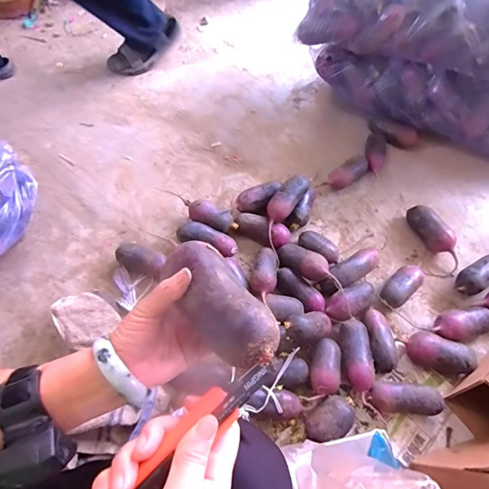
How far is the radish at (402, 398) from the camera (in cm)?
69.8
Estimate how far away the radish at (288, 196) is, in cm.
86.1
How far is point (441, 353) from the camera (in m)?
0.710
